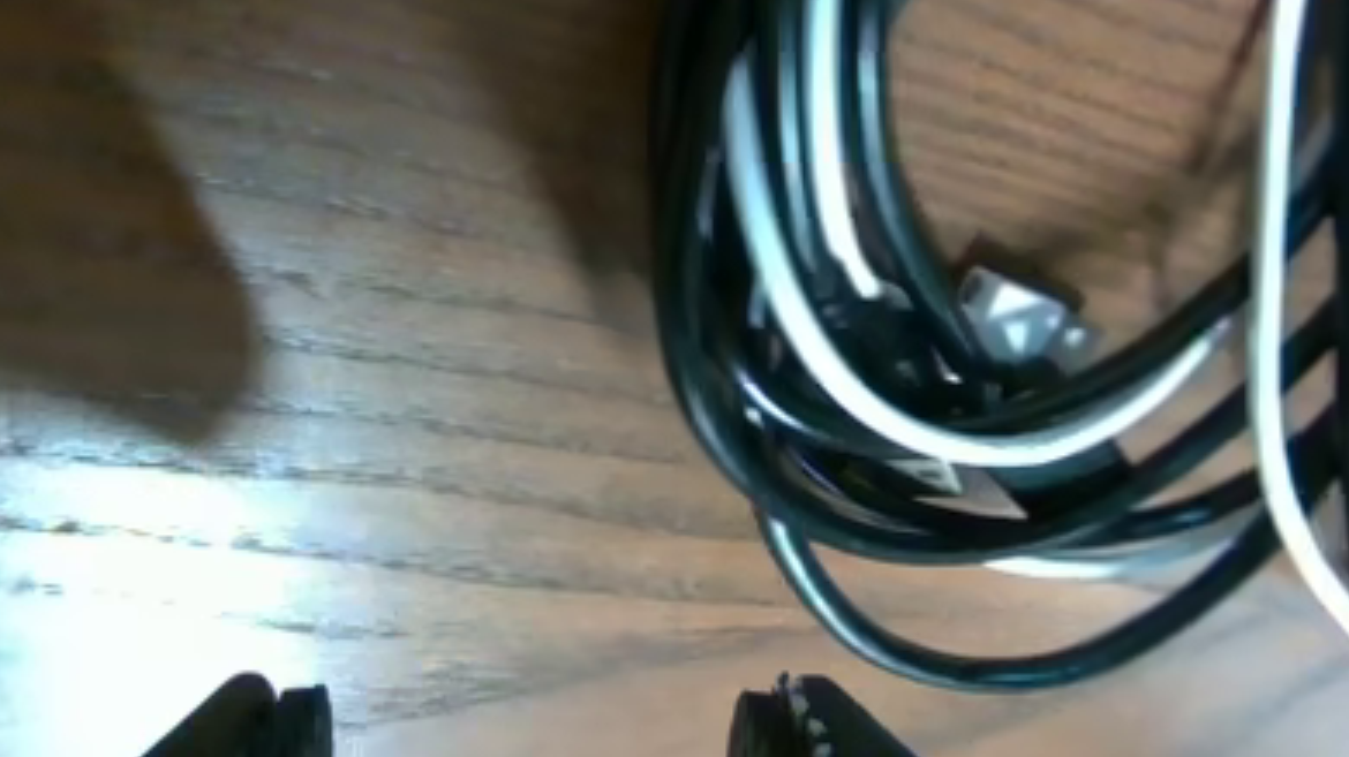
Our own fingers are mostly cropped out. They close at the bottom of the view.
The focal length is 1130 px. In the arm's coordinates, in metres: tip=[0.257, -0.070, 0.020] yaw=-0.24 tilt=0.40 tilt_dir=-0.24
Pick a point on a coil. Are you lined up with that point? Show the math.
Coil: at (752, 378)
Going straight down, the gripper lands at: (408, 525)
Error right in the image ≈ 0.034 m
Error up in the image ≈ 0.018 m
Image right, in the arm's axes = (cos(yaw), sin(yaw)) = (cos(-0.24), sin(-0.24)) = (0.971, -0.238)
Image up, in the arm's axes = (-sin(yaw), cos(yaw)) = (0.238, 0.971)
Move = error right × image right + error up × image up = 0.034 × (0.971, -0.238) + 0.018 × (0.238, 0.971) = (0.037, 0.009) m
New position = tip + move = (0.257, -0.070) + (0.037, 0.009) = (0.294, -0.061) m
Length of the move = √(0.037² + 0.009²) = 0.038 m
Lined up (within 0.02 m)? 0.038 ≥ 0.02, so no
